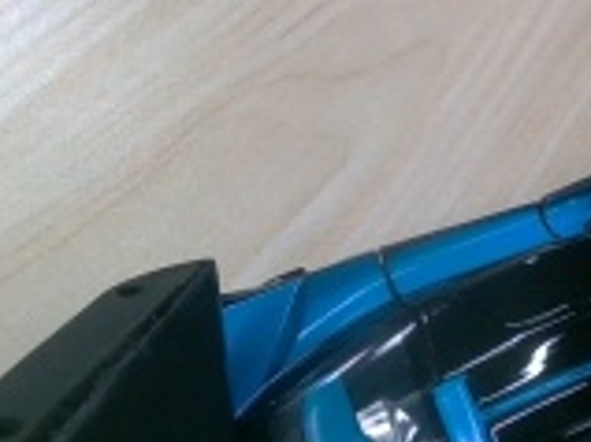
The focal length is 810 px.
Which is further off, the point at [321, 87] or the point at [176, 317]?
point at [321, 87]

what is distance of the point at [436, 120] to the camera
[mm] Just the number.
154

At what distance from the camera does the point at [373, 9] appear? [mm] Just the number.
174

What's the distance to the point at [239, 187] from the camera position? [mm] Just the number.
153

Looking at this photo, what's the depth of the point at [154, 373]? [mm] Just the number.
79

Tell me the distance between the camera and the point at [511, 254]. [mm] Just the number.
106

